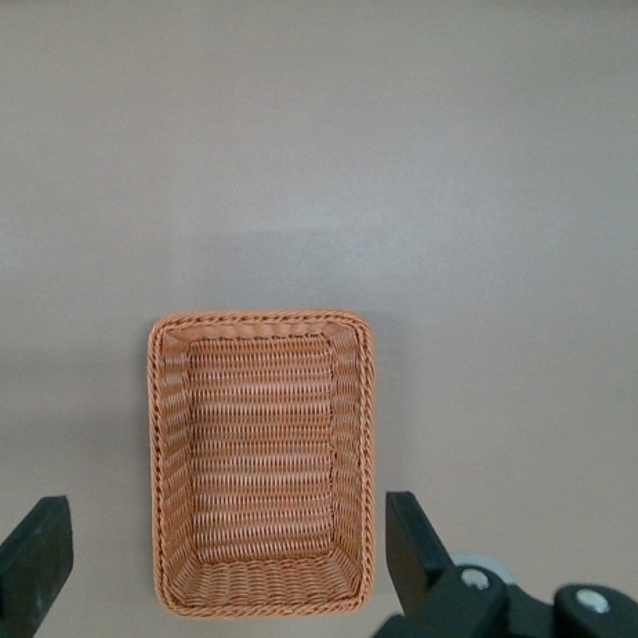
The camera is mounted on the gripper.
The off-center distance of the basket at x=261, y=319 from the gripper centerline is 1.2 centimetres right.
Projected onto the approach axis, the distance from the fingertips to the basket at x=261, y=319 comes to 43.5 centimetres.
